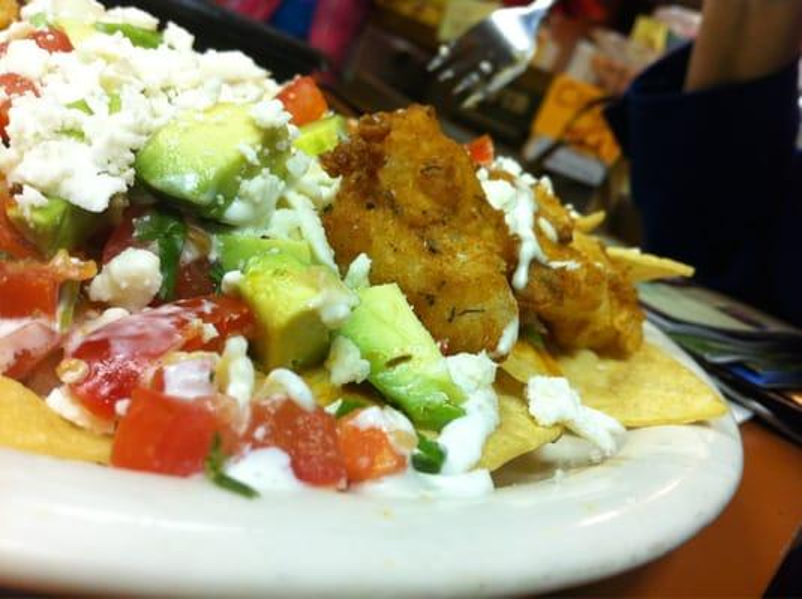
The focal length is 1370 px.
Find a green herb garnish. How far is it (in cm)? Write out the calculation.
Position in the image: (165, 243)
Endpoints: (156, 213), (171, 298)
Size in pixels = √((171 - 156)² + (298 - 213)²) = 86 px
True size ≈ 1.8 cm
Depth = focal length · true size / size in pixels = 1370 · 1.8 / 86 = 28.7 cm
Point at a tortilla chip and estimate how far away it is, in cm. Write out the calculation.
Position in the image: (642, 388)
Endpoints: (562, 370), (726, 408)
Size in pixels = √((726 - 562)² + (408 - 370)²) = 168 px
True size ≈ 4.1 cm
Depth = focal length · true size / size in pixels = 1370 · 4.1 / 168 = 33.4 cm
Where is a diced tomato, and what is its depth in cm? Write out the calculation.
Position in the image: (149, 345)
Endpoints: (71, 385), (240, 301)
Size in pixels = √((240 - 71)² + (385 - 301)²) = 189 px
True size ≈ 3.5 cm
Depth = focal length · true size / size in pixels = 1370 · 3.5 / 189 = 25.4 cm
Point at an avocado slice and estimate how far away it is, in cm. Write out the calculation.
Position in the image: (210, 157)
Endpoints: (137, 174), (287, 141)
Size in pixels = √((287 - 137)² + (174 - 141)²) = 154 px
True size ≈ 3.1 cm
Depth = focal length · true size / size in pixels = 1370 · 3.1 / 154 = 27.6 cm
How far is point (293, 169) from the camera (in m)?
0.295
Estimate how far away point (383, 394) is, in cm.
27.6
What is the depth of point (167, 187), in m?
0.273
